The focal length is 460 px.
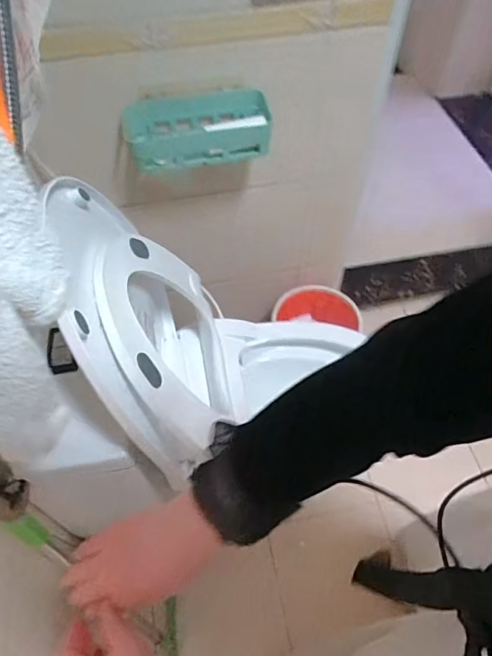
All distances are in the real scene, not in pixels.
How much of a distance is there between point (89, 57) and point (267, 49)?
0.299 m

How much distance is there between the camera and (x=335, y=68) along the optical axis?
90.5cm

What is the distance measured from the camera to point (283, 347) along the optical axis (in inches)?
42.08

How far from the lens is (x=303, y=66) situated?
34.15 inches

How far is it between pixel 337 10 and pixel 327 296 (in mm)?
693

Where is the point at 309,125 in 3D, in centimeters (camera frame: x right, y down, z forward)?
(15.6, -50.0, 113.1)

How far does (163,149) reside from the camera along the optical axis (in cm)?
76.7

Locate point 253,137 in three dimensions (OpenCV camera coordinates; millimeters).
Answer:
(12, -327, 789)

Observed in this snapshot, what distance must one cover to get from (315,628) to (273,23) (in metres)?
1.054

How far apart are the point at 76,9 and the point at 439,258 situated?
1392mm

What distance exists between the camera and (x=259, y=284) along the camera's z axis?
1.271m

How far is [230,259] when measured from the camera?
3.999ft

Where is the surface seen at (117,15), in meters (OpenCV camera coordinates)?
(-0.194, -0.472, 0.693)

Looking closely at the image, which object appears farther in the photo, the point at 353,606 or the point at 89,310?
the point at 353,606

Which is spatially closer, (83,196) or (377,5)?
(83,196)

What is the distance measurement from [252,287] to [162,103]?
22.61 inches

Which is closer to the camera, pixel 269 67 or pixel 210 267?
pixel 269 67

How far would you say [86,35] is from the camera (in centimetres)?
72.0

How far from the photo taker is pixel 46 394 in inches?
10.71

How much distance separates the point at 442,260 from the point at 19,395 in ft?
5.467

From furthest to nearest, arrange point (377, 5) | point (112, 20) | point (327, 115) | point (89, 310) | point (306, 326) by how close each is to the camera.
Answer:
point (327, 115) → point (306, 326) → point (377, 5) → point (112, 20) → point (89, 310)

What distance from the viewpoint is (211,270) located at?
3.981 ft

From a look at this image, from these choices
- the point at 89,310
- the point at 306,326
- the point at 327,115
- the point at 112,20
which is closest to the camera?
the point at 89,310
